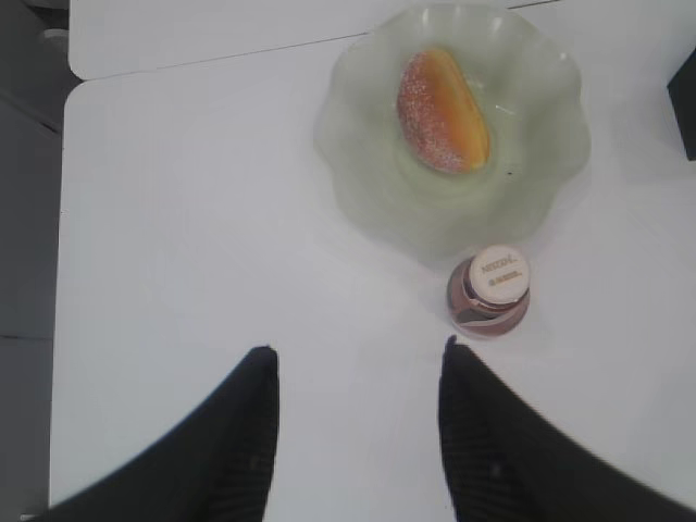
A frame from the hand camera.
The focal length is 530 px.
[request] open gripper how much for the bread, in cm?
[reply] 6.1
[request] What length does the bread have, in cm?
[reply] 10.6
